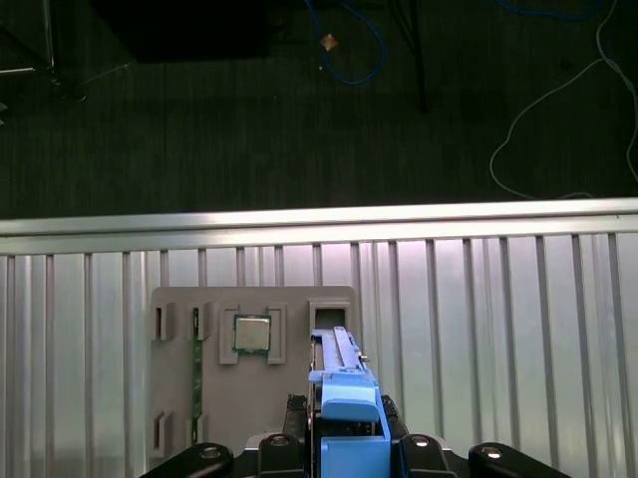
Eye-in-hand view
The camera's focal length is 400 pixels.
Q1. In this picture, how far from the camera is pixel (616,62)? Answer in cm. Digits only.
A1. 129.6

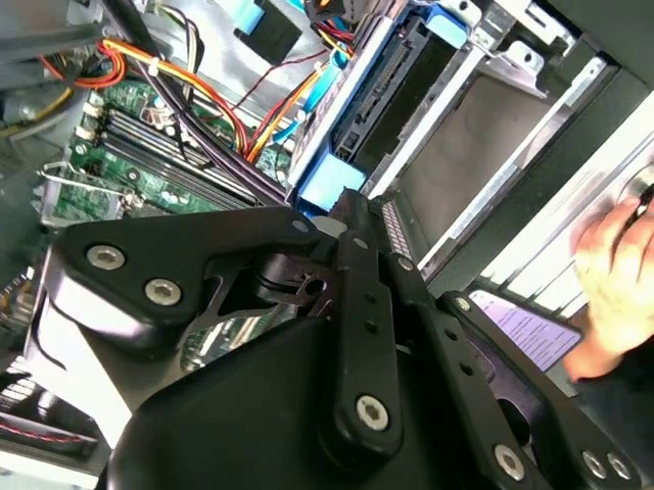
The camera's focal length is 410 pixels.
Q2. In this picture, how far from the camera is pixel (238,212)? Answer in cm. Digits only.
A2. 10.5

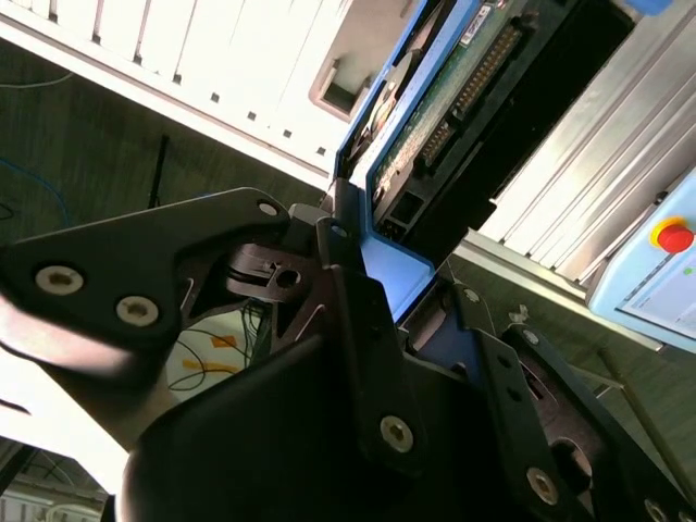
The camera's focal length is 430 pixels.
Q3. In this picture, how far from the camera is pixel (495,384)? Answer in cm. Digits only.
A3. 9.0

